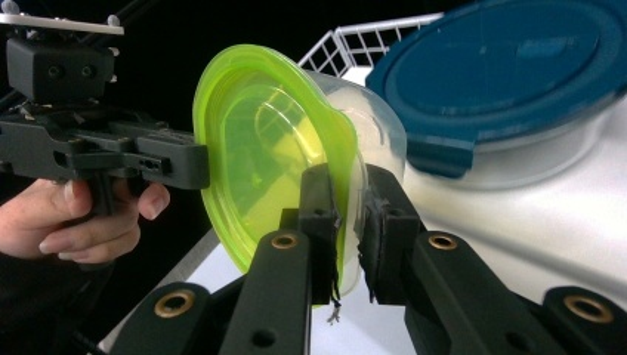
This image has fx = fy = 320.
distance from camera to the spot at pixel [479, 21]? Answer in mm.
225 mm
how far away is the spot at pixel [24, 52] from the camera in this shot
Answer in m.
0.180 m
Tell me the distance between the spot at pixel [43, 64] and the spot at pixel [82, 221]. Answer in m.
0.100 m
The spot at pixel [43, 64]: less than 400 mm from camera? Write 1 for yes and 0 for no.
1
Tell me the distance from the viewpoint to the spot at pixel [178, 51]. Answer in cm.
105.2 cm
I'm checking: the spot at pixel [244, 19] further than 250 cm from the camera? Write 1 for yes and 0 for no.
0
